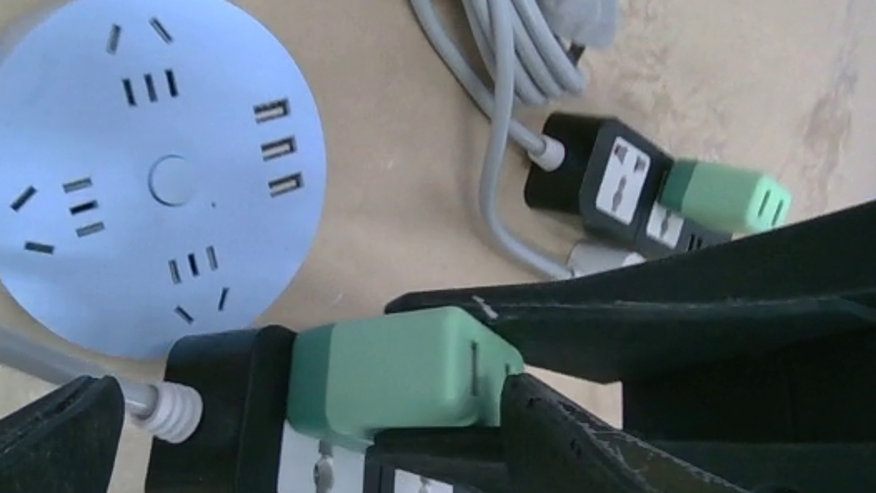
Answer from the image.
After trading the spots of the black power strip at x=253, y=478 and the green plug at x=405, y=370, which way would the black power strip have moved in the picture, left or right?
Answer:
right
To slide the black power strip horizontally in the image until it touches the green plug, which way does the black power strip move, right or left?
Answer:
right
